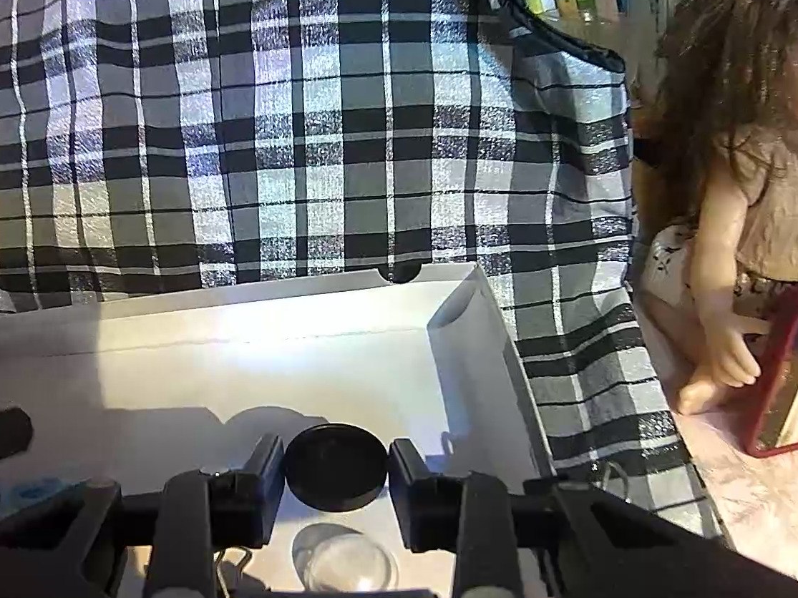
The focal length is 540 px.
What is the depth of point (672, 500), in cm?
16.5
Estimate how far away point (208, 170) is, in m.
0.252
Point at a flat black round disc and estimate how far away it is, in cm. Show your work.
Location: (337, 467)
Edges: (333, 512), (336, 424)
Apparent span = √((336 - 333)² + (512 - 424)²) = 88 px
True span ≈ 2.5 cm
Distance = focal length × true span / apparent span = 540 × 2.5 / 88 = 15.3 cm
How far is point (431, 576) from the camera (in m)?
0.163
